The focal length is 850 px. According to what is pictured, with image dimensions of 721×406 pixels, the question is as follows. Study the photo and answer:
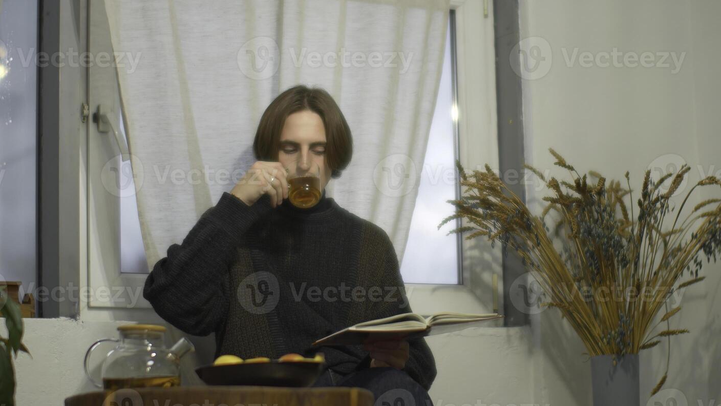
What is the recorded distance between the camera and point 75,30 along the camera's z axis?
2.32 meters

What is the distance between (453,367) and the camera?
2482mm

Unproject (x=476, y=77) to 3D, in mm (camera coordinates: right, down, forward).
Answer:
(385, -415, 2784)

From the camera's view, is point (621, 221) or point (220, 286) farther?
point (621, 221)

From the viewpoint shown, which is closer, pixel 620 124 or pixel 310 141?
pixel 310 141

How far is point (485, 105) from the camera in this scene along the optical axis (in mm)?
2780

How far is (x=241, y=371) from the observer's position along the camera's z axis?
1319 mm

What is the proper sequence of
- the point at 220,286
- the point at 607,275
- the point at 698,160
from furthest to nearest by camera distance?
1. the point at 698,160
2. the point at 607,275
3. the point at 220,286

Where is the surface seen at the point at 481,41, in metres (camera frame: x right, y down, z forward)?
(0.40, -0.54, 2.80)

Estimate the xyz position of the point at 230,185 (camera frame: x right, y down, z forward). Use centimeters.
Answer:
(-36, -5, 232)

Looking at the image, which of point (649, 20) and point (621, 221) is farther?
point (649, 20)

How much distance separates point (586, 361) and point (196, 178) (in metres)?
1.30

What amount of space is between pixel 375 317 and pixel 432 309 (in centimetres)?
55

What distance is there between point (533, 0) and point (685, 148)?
73 centimetres

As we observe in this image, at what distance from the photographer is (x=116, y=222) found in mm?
2294

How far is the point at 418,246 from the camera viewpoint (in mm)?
2683

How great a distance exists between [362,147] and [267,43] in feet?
1.33

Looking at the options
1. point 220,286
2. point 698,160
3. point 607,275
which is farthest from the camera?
point 698,160

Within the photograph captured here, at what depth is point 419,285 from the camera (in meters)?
2.62

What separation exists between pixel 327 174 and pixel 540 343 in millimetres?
866

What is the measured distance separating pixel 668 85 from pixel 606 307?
943 millimetres

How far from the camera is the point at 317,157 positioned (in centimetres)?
220

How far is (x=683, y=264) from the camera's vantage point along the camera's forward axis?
95.2 inches
